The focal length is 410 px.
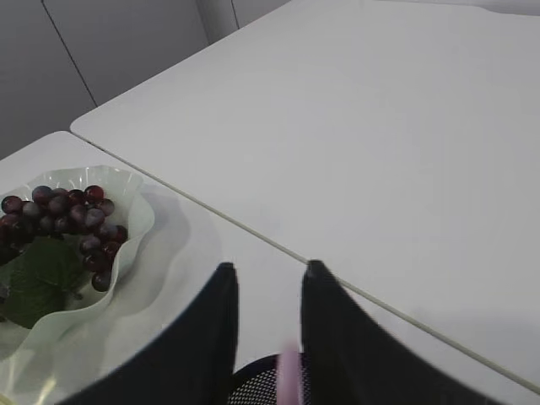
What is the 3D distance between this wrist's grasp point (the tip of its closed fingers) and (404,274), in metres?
0.241

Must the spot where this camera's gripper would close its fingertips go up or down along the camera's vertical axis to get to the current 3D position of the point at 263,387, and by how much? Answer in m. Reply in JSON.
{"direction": "down", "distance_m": 0.070}

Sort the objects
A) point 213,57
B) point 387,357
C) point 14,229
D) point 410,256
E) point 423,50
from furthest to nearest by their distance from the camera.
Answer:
point 213,57, point 423,50, point 14,229, point 410,256, point 387,357

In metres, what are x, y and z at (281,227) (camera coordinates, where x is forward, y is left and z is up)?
(0.401, -0.009, -0.040)

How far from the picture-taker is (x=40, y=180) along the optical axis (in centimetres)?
45.4

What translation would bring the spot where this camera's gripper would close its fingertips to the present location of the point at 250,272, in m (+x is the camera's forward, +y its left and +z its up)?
(0.245, 0.018, -0.050)

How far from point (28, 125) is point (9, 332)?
0.753 m

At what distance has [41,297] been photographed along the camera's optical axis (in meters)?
0.345

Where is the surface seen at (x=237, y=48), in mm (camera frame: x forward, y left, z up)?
(807, 67, 268)

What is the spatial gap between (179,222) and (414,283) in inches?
9.50

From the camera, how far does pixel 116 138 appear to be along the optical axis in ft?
2.017

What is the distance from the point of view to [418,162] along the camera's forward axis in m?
0.435

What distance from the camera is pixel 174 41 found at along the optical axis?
116.9 centimetres

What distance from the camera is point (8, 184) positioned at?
574mm

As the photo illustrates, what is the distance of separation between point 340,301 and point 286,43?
738 millimetres

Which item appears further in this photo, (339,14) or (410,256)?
(339,14)

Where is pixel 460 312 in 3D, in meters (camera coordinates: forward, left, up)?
(0.298, -0.134, -0.090)

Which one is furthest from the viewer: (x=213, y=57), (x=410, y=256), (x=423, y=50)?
(x=213, y=57)

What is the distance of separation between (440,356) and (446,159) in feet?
0.716

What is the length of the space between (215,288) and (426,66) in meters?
0.578

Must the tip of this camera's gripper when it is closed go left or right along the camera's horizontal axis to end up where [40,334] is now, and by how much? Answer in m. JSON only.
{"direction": "left", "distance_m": 0.168}

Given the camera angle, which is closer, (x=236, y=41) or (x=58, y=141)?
(x=58, y=141)

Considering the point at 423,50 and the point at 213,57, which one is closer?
the point at 423,50

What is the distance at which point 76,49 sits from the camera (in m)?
0.989

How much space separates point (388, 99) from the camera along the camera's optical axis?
1.777ft

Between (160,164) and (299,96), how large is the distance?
0.220 m

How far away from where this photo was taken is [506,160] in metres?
0.408
